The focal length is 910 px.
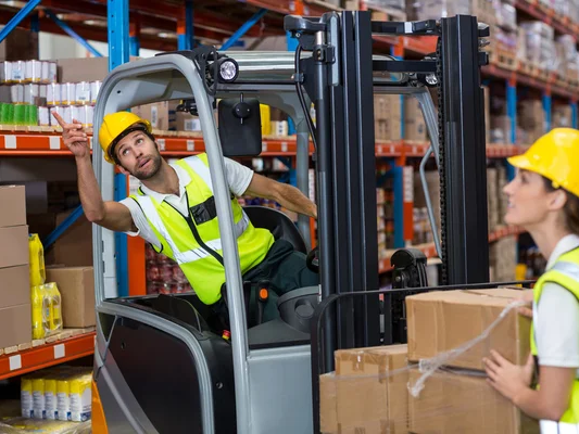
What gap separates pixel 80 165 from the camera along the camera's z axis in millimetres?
3867

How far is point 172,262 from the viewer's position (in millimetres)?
6200

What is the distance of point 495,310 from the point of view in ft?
8.14

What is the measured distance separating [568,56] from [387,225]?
19.1 feet

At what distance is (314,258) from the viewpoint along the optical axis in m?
3.98

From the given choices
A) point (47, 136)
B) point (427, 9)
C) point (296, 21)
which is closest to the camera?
point (296, 21)

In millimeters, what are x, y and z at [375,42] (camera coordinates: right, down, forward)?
(783, -1590, 8343)

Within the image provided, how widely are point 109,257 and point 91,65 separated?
1747 mm

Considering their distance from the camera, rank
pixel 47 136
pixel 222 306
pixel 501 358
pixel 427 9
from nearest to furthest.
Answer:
pixel 501 358, pixel 222 306, pixel 47 136, pixel 427 9

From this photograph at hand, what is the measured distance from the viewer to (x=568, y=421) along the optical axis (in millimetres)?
2301

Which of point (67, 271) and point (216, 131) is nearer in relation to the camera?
point (216, 131)

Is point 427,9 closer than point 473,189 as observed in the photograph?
No

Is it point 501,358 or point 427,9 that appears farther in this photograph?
point 427,9

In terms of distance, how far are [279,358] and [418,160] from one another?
263 inches

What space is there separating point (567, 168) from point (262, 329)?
1.45m

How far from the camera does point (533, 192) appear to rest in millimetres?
2365

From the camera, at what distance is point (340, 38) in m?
3.18

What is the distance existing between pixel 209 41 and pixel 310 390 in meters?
7.46

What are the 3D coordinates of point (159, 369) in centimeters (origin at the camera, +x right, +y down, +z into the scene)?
(-51, 59, 354)

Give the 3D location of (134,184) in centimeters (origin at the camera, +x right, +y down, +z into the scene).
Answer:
(-93, -19, 546)

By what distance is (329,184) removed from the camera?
3.20 m

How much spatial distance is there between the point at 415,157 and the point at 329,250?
21.0ft

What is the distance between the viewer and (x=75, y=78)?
5.50 m
